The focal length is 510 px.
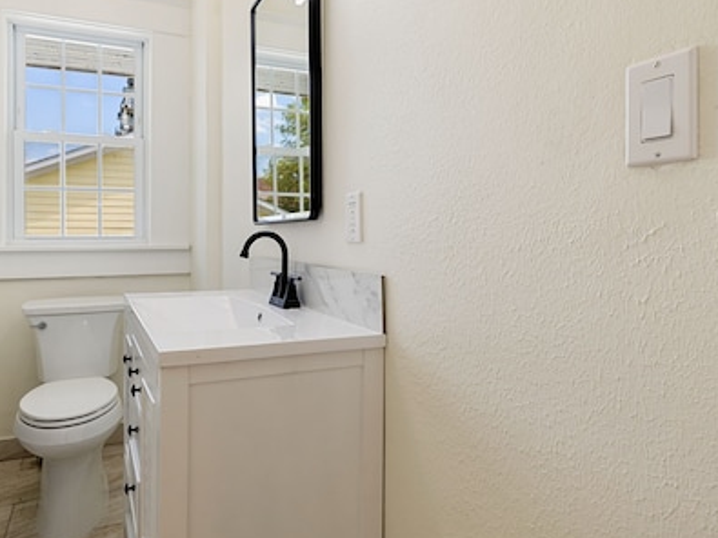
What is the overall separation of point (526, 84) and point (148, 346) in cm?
93

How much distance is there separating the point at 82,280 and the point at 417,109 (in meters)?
2.15

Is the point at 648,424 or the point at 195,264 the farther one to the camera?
the point at 195,264

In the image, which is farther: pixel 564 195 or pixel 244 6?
pixel 244 6

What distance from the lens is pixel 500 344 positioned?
2.91 feet

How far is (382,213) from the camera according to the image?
47.9 inches

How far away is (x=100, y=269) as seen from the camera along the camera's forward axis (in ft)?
8.32

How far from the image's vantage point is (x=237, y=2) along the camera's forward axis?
220cm

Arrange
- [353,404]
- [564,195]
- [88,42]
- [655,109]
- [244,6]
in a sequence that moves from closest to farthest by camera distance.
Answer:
1. [655,109]
2. [564,195]
3. [353,404]
4. [244,6]
5. [88,42]

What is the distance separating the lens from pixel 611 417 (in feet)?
2.35

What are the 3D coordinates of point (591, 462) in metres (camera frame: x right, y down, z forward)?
(0.32, 0.27, 0.74)

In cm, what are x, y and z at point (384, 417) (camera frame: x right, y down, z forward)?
(5, 34, 120)

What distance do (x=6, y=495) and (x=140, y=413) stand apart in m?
1.38

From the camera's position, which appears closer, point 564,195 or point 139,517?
point 564,195

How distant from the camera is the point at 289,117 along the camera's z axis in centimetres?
164

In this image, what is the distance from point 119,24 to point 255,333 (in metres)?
2.22

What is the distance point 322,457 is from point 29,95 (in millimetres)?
2466

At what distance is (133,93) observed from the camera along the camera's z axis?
2.69m

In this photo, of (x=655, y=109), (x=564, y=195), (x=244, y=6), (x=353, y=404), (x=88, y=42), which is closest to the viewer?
(x=655, y=109)

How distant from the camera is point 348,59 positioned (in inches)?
52.3

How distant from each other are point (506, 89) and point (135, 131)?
243 centimetres

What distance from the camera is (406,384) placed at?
1135mm

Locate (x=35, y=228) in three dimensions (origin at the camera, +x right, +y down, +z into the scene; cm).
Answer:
(-169, -21, 249)
